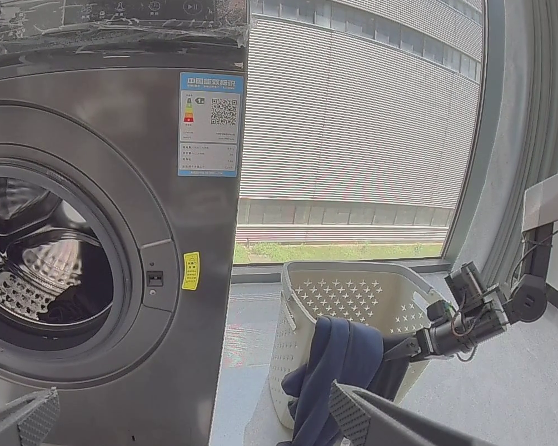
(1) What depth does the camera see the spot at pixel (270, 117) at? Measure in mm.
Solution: 1114 millimetres.
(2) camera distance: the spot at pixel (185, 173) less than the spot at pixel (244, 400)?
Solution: Yes.
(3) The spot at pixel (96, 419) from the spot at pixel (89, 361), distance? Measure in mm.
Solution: 165 millimetres.
